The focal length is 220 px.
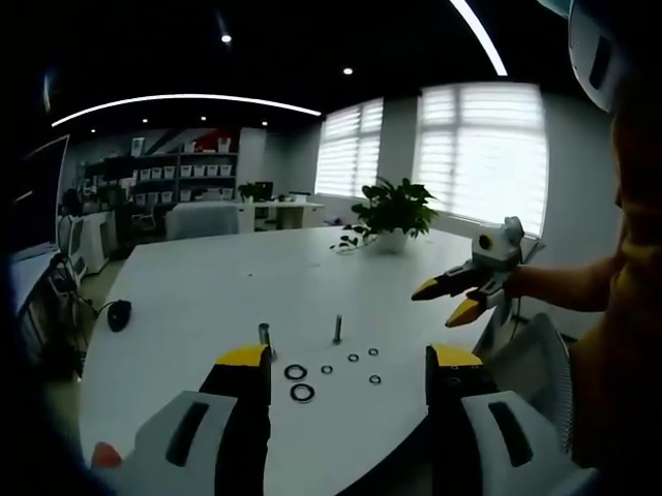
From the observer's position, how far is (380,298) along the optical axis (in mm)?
586

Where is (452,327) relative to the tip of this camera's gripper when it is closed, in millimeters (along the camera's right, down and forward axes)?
(137, 33, 121)

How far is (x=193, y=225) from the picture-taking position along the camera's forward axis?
98.0 cm

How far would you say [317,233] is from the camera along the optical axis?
1355 millimetres

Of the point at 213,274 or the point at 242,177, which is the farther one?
the point at 242,177

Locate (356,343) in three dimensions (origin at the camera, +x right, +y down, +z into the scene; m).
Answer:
(0.031, 0.170, 0.389)

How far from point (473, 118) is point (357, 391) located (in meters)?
2.781

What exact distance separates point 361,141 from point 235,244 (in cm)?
306.3

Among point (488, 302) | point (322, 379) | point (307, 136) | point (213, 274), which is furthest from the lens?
point (307, 136)

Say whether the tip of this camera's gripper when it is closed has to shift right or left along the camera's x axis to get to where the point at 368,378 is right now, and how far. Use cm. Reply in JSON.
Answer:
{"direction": "right", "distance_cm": 4.2}

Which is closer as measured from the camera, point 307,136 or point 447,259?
point 447,259

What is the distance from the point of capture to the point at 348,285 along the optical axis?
0.646 metres

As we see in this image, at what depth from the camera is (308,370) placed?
1.016 ft

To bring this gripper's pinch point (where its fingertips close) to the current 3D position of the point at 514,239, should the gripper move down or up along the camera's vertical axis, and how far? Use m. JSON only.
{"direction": "up", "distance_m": 0.079}

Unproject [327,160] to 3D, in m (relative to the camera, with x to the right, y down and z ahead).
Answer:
(-0.242, -1.796, 3.956)

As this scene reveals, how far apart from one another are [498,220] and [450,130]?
1198 mm

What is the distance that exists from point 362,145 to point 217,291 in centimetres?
339.5

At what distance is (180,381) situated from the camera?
221 millimetres

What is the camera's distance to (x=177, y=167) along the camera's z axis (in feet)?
11.025

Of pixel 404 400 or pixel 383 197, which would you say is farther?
pixel 383 197

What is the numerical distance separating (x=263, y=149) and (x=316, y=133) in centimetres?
152.4

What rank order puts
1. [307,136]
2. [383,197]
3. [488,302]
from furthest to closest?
[307,136]
[383,197]
[488,302]

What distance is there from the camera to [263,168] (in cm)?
486.0

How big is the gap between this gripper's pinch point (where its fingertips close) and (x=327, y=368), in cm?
24.1

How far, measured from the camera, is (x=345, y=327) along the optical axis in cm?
44.0

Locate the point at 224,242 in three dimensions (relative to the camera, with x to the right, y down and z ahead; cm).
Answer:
(-55.5, -5.5, 95.5)

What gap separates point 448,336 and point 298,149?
17.017 feet
